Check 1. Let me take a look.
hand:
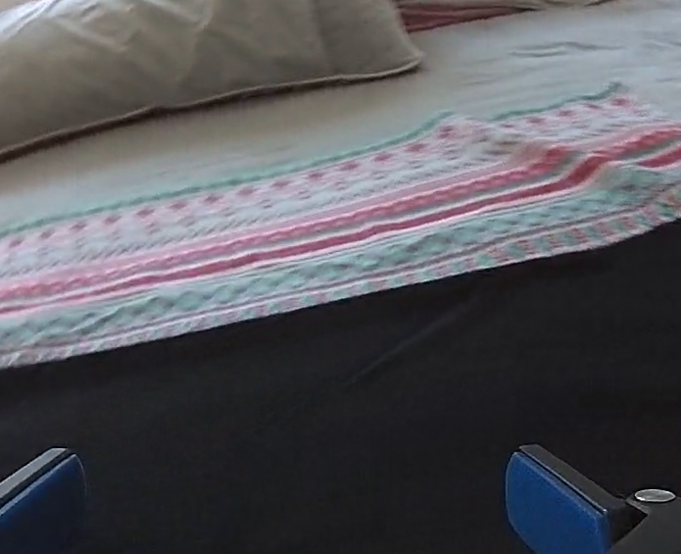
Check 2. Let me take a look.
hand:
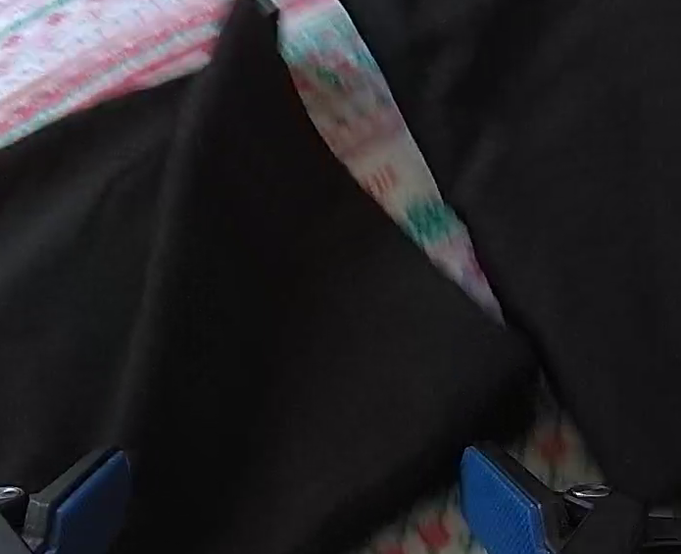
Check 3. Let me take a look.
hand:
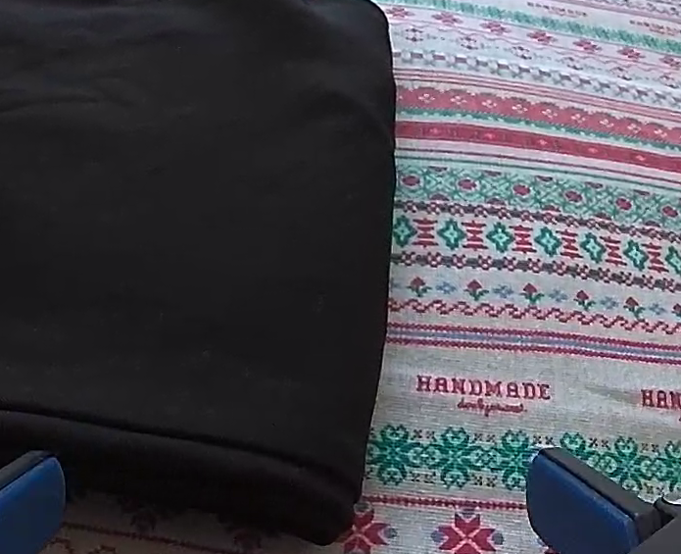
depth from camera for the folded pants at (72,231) 208 millimeters.
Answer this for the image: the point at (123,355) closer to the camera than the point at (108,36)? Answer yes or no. Yes.
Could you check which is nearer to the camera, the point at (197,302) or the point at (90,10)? The point at (197,302).
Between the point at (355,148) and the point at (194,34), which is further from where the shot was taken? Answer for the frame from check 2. The point at (194,34).
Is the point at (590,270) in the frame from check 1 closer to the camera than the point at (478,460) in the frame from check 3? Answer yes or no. No.
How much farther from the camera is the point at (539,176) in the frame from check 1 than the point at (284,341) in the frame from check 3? 301 millimeters.
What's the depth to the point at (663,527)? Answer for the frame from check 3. 81 millimeters.
